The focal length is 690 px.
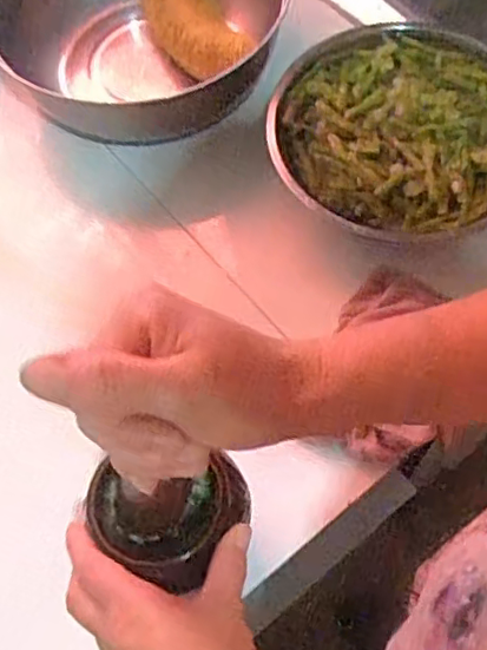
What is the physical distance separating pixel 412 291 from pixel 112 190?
284mm

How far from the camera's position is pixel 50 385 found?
24.5cm

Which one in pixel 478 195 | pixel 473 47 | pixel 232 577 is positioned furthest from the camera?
pixel 473 47

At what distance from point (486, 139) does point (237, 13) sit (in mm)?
284

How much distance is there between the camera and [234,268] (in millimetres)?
574

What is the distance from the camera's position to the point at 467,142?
556mm

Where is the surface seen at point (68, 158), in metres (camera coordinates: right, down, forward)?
(-0.162, -0.154, 0.658)

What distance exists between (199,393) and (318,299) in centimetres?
33.0

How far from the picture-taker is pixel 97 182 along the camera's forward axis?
64.0 cm

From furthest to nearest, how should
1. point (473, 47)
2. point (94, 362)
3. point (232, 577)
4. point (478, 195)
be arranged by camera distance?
point (473, 47) → point (478, 195) → point (232, 577) → point (94, 362)

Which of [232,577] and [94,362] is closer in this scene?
[94,362]

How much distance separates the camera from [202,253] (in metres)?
0.593

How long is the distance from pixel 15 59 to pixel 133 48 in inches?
4.58

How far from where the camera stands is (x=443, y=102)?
582 millimetres

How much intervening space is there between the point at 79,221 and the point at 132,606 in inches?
14.92

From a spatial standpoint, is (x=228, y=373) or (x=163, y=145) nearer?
(x=228, y=373)

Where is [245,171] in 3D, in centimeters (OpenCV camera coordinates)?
(0.2, -13.2, 60.5)

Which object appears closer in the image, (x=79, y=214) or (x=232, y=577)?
(x=232, y=577)

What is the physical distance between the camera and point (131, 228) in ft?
2.038

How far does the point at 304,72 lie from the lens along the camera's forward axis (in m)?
0.594

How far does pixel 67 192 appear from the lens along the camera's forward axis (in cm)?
64.7

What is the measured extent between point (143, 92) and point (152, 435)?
521mm

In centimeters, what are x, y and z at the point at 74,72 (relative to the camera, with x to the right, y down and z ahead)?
(-16.4, -24.5, 69.0)
